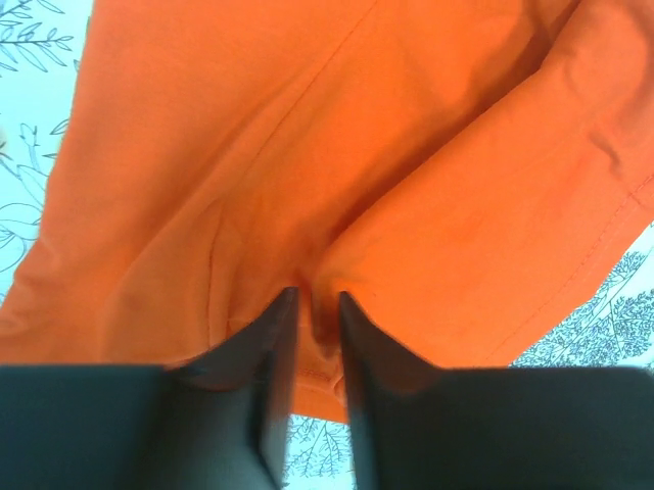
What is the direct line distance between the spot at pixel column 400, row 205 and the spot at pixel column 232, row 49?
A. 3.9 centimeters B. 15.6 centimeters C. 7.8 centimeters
C.

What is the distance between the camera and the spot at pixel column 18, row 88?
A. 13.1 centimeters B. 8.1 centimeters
A.

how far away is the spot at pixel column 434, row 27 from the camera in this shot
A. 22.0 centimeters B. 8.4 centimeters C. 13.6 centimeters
C.

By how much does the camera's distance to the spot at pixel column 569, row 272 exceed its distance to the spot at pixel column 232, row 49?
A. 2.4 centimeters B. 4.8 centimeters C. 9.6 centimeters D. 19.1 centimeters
B.

